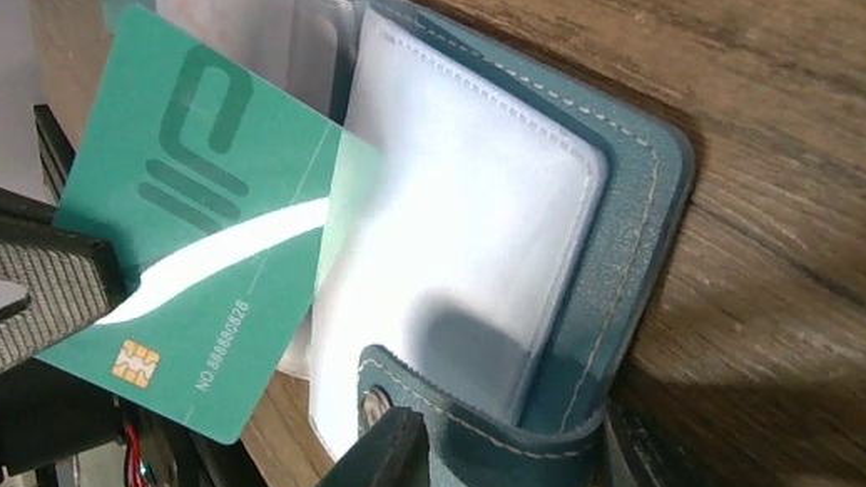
Operator: Tell me how wide the teal credit card at (x=224, y=189) is. Measure in centimetres. Just the number.
Robot: 5.3
